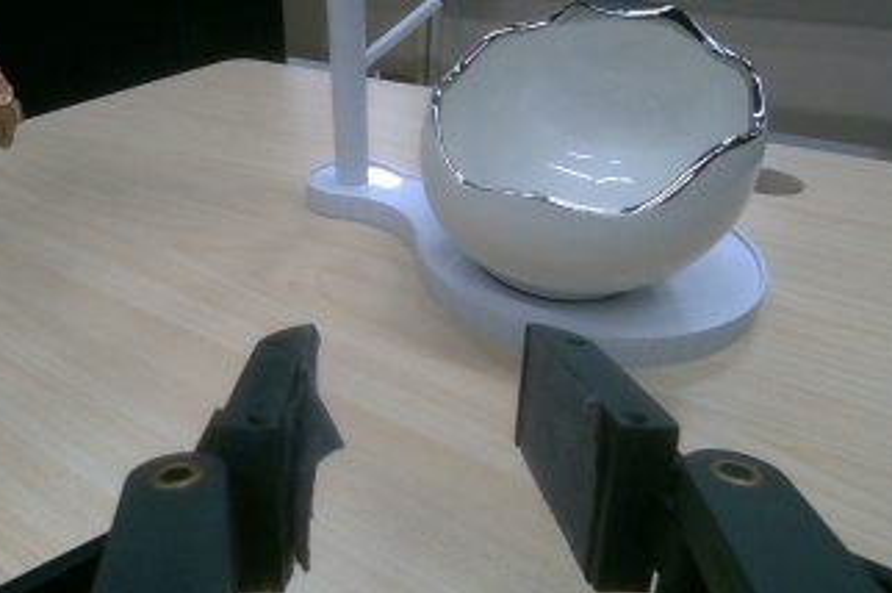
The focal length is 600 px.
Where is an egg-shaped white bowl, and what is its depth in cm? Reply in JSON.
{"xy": [596, 123], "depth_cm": 28.4}
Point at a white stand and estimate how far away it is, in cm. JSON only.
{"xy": [666, 325], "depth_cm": 24.7}
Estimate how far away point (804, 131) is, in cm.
137.9
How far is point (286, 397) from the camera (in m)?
0.080
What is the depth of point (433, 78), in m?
1.738
